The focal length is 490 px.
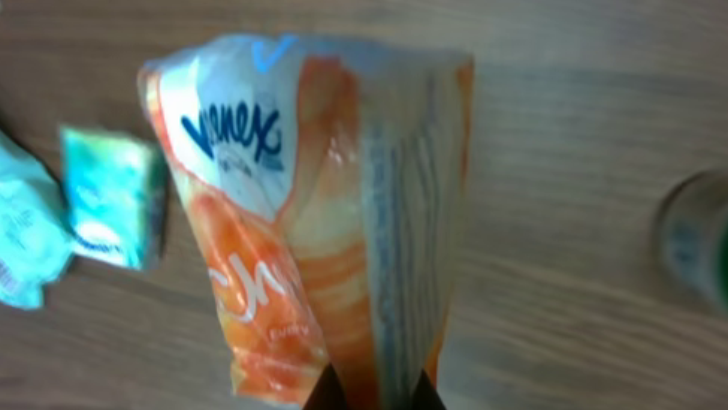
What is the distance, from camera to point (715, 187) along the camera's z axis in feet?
0.732

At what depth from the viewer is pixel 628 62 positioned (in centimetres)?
24.7

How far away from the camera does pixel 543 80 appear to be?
10.08 inches

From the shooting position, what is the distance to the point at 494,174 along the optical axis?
0.267 m

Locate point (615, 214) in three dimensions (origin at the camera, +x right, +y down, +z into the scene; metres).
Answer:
(0.138, 0.005, 0.258)

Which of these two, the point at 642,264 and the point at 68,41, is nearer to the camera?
the point at 642,264

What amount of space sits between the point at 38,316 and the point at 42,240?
0.248 feet

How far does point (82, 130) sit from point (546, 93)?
25.6 centimetres

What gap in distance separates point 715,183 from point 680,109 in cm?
4.3

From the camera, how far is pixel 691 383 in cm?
26.3

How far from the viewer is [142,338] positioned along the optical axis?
32.0cm

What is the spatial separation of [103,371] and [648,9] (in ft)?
1.289

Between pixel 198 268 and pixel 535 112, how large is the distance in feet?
0.723

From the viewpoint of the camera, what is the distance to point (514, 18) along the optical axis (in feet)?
0.834

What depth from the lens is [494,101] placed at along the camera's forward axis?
0.262 metres

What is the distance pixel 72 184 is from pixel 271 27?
0.469 ft

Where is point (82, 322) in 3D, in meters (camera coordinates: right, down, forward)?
(-0.185, 0.077, 0.326)

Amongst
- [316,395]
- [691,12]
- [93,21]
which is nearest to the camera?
[316,395]

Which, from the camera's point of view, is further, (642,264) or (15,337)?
(15,337)

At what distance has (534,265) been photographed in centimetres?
27.0

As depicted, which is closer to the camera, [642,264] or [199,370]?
[642,264]

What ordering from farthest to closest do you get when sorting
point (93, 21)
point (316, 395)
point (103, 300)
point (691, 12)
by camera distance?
point (103, 300) > point (93, 21) > point (691, 12) > point (316, 395)

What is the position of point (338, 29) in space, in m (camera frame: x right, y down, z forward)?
(-0.014, -0.097, 0.271)
